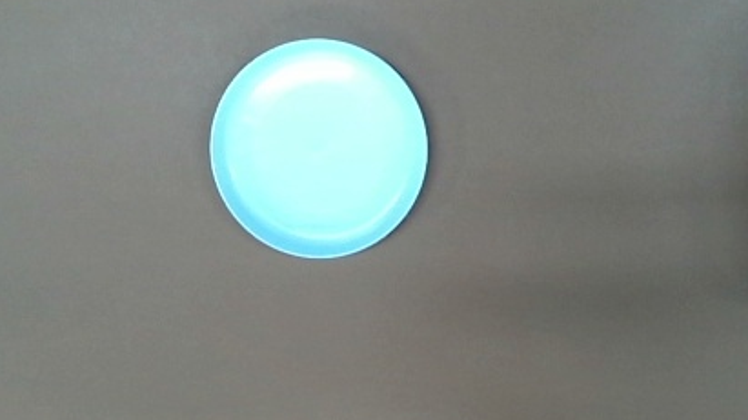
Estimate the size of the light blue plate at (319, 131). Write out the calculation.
Actual size ≈ 18.5 cm
Edge pixels: (319, 39), (319, 257)
Size in the image = 257 − 39 = 218 px
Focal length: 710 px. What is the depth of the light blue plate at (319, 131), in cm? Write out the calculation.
Distance from the camera = focal length × actual size / size in the image = 710 × 18.5 / 218 = 60.3 cm
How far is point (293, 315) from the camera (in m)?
0.641
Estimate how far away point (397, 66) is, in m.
0.598
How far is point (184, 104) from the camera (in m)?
0.621
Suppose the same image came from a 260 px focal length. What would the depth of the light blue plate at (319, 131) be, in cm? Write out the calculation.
Distance from the camera = focal length × actual size / size in the image = 260 × 18.5 / 218 = 22.1 cm
